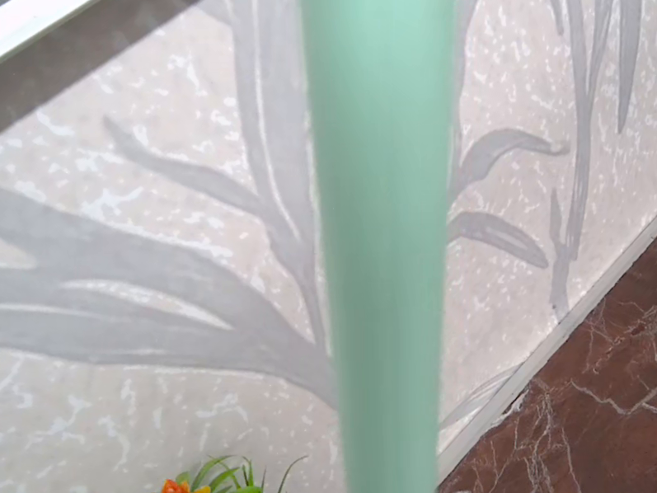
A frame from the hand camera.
Relative to the camera, pixel (x=145, y=176) sits at a depth of 32.2 centimetres.
Pixel (x=140, y=290) lies at roughly 33.3 centimetres from the camera.
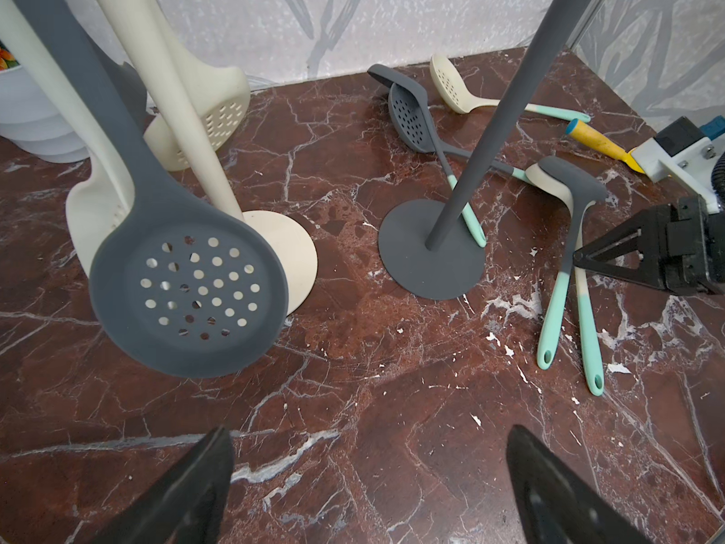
Relative to the camera, the dark grey perforated skimmer at (x=187, y=288) sits at a depth of 18.7 centimetres.
The dark grey disc-footed rack at (x=433, y=253) lies at roughly 38.4 centimetres from the camera.
